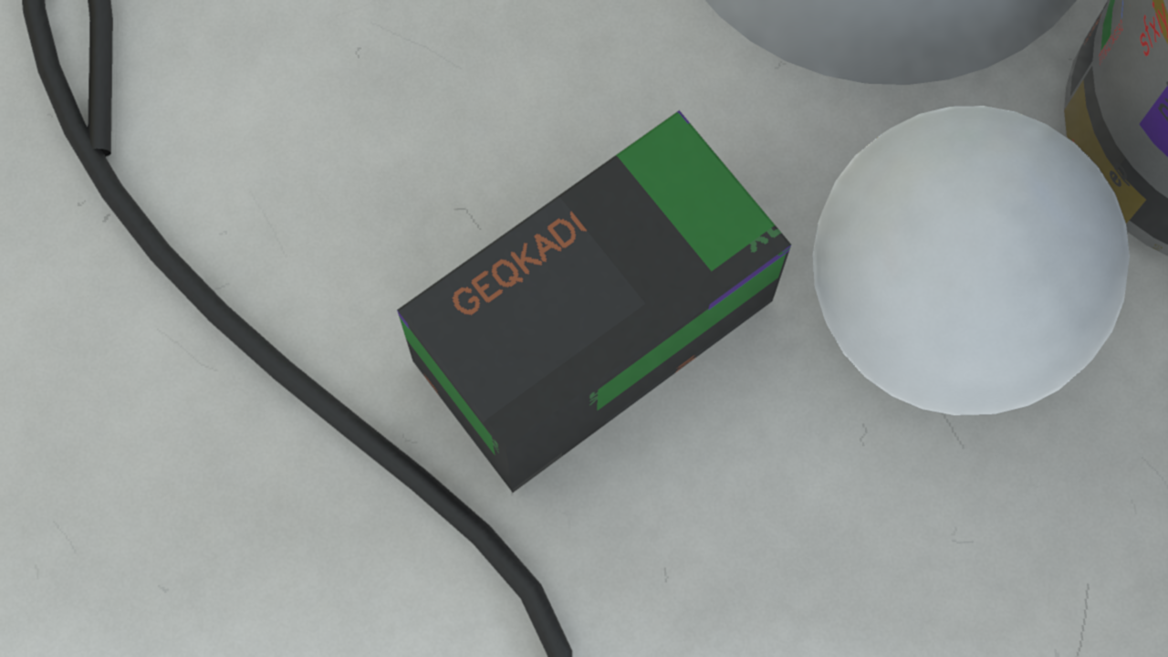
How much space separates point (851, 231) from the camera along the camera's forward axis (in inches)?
15.34

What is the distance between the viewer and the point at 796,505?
1.397 ft

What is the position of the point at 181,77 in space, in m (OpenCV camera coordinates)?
(-0.097, -0.061, 0.455)

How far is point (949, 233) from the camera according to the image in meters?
0.376

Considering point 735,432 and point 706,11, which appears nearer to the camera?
point 735,432

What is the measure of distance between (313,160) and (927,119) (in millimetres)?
147

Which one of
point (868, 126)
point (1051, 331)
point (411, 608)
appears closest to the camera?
point (1051, 331)

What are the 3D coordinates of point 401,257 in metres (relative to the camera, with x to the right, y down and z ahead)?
(-0.043, -0.017, 0.442)

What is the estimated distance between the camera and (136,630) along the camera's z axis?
41.7 centimetres

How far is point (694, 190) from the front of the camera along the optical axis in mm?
403

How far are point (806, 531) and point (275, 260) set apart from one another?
5.44 inches

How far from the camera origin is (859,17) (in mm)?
424

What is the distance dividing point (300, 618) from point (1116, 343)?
197 millimetres

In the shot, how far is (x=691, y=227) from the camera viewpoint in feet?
1.314

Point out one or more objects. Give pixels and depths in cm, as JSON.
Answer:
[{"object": "ball", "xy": [971, 260], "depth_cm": 37.5}]

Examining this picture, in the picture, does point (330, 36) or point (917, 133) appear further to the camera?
point (330, 36)

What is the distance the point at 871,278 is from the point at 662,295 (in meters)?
0.044

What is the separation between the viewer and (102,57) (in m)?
0.451
